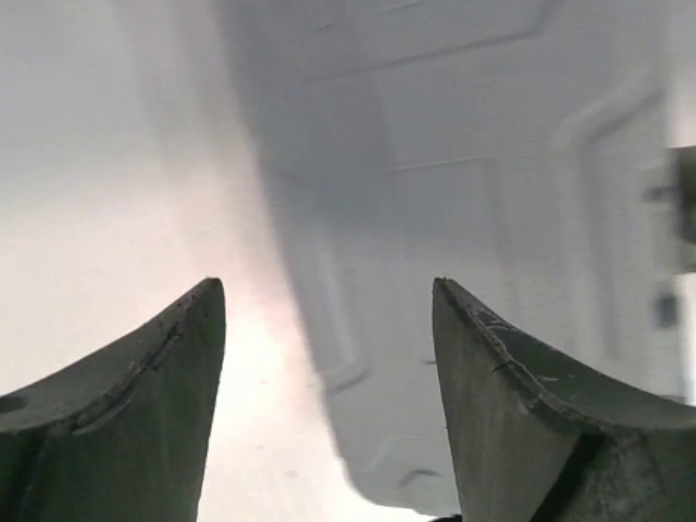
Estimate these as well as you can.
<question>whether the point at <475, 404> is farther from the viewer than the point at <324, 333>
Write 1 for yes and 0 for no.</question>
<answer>0</answer>
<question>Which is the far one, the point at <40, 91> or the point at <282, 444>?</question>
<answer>The point at <282, 444></answer>
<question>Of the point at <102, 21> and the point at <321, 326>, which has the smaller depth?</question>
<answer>The point at <102, 21></answer>
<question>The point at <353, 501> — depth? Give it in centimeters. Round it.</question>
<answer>28 centimetres</answer>
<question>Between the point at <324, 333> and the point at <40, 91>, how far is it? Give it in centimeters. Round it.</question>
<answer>14 centimetres</answer>
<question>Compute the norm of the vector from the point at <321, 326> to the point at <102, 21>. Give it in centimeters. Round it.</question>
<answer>14 centimetres</answer>
